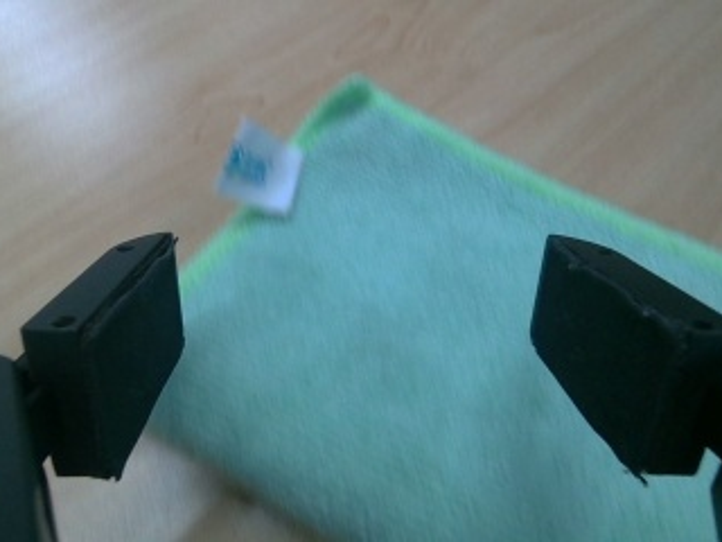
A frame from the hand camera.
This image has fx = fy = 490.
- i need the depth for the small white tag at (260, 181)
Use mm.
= 163
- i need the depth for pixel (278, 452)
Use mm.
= 122
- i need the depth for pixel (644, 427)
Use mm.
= 77
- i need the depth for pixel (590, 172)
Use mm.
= 180
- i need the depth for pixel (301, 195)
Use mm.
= 162
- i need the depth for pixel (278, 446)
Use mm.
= 122
